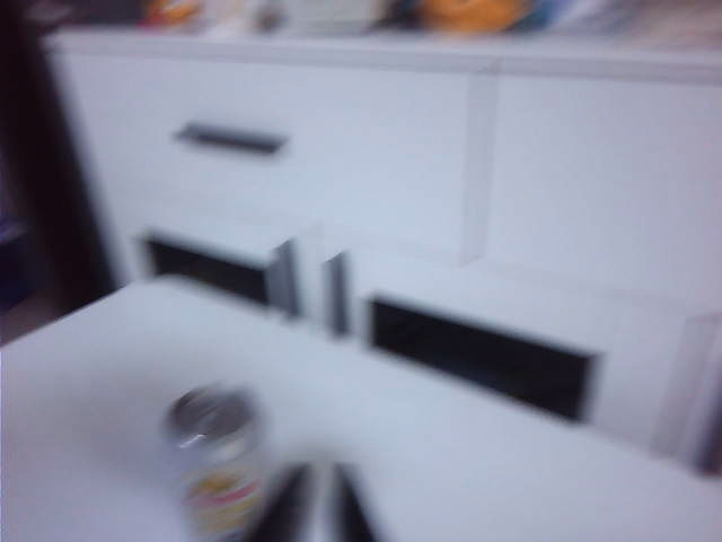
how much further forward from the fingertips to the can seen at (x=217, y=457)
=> About 14.2 centimetres along the axis.
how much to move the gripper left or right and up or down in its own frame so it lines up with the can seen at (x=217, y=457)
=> Move the gripper 8.5 centimetres left and 17.8 centimetres down.
